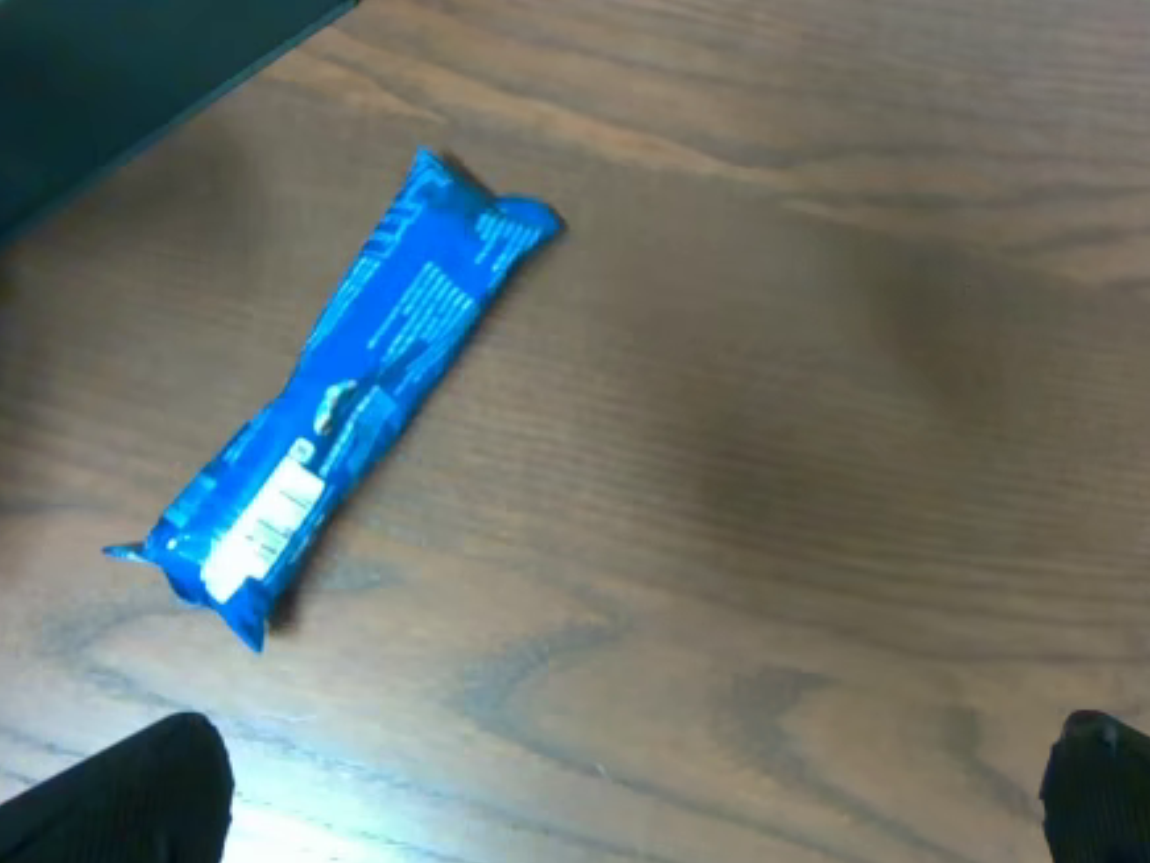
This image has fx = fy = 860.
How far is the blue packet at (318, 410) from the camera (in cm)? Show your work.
True size: about 16.7 cm
Opposite edges: (184, 598), (479, 187)
Apparent size = sqrt((479 - 184)^2 + (598 - 187)^2) = 506 px
Depth = focal length * true size / apparent size = 860 * 16.7 / 506 = 28.4 cm
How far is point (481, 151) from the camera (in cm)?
34.3
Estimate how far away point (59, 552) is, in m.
0.295
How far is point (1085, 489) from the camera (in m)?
0.334
